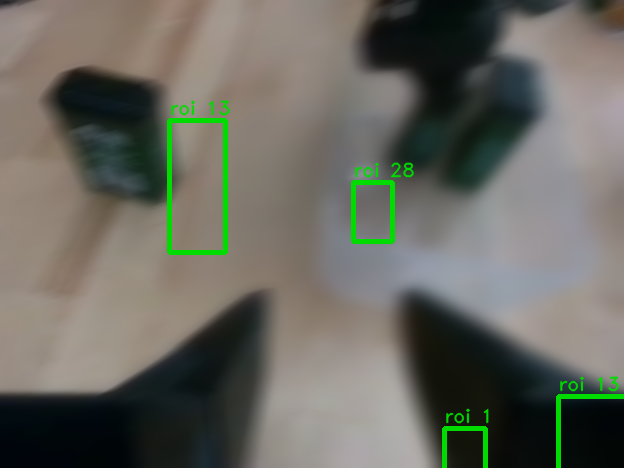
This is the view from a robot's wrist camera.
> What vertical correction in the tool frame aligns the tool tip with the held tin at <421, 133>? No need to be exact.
Up by 2 centimeters
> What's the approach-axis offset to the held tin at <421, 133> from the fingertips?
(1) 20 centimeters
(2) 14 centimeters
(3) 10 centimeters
1
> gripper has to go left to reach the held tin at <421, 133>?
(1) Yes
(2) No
2
